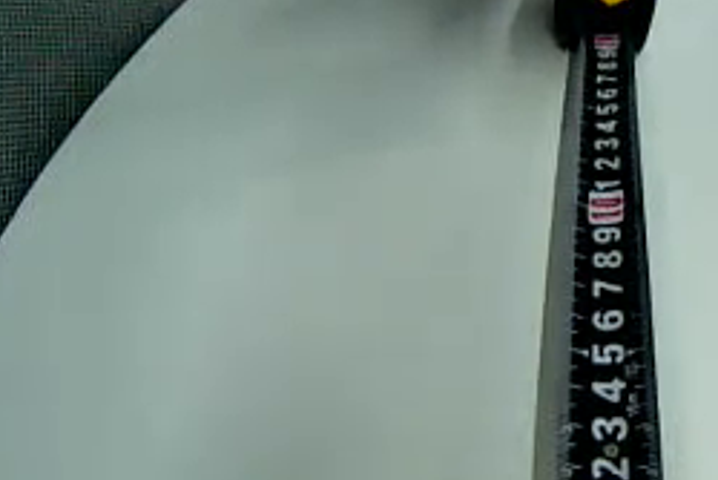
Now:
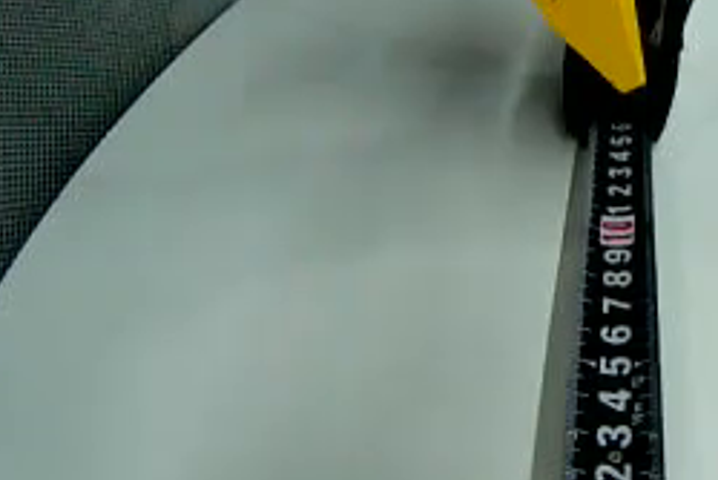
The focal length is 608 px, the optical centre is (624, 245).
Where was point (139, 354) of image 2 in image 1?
[162, 246]
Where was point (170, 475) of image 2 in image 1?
[193, 344]
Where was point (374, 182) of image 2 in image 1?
[383, 88]
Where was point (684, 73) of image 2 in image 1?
out of view
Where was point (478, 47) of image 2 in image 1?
out of view
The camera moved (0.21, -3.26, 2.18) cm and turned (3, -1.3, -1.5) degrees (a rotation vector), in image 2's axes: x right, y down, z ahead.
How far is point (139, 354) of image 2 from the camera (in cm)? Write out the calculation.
In image 1: (162, 246)
Lens distortion: too large to triangulate
Estimated depth ≈ 15.9 cm
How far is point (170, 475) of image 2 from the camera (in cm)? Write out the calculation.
In image 1: (193, 344)
Lens distortion: too large to triangulate
Estimated depth ≈ 13.4 cm
